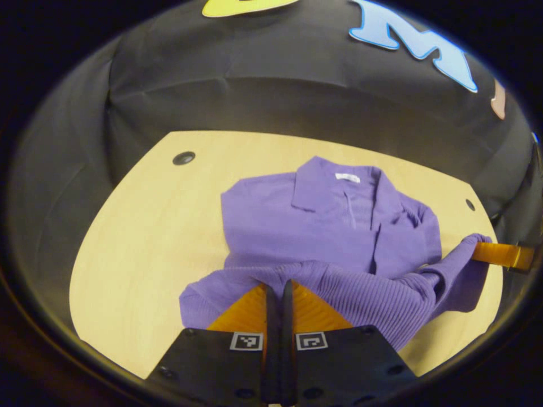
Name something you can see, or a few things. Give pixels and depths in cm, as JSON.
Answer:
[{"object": "light wooden table", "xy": [143, 226], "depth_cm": 27.0}, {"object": "purple ribbed cardigan", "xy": [324, 226], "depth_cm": 26.7}]

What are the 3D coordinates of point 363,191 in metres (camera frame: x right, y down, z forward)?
(0.177, -0.027, 0.316)

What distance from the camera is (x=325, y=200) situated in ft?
0.986

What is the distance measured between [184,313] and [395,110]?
1.897 ft

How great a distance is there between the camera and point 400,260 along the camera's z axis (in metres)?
0.207

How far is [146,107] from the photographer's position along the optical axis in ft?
1.495

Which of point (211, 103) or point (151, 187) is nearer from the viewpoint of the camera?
point (151, 187)

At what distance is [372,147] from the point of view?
447 mm

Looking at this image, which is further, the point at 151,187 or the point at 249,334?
the point at 151,187

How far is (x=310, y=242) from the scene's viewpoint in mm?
246

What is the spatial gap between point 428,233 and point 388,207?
101 mm

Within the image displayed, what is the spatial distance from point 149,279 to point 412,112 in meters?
0.674

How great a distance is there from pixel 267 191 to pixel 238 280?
0.202m

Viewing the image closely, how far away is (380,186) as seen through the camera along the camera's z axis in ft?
0.990

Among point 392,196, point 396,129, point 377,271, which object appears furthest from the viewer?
point 396,129

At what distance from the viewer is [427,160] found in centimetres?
40.9

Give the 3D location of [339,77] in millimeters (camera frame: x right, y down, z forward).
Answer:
(160, -350, 314)

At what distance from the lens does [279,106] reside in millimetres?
414
